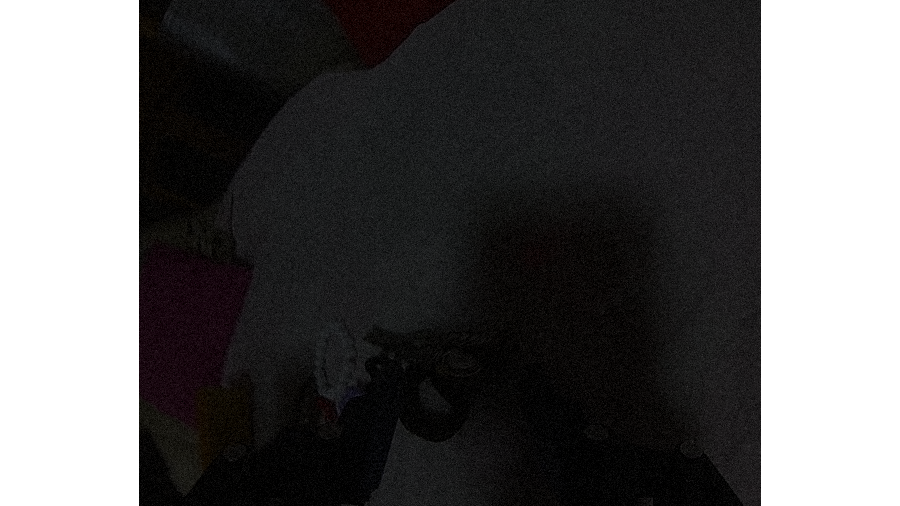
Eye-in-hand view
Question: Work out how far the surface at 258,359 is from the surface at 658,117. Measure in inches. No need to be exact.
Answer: Best guess: 19 inches.

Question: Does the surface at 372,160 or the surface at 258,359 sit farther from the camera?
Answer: The surface at 258,359 lies farther out.

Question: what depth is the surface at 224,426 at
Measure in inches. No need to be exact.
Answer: Looks like 12 inches.

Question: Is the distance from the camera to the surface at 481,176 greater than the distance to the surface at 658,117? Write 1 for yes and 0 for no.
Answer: 1

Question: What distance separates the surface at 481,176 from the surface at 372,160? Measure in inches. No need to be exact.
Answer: About 6 inches, straight-line.

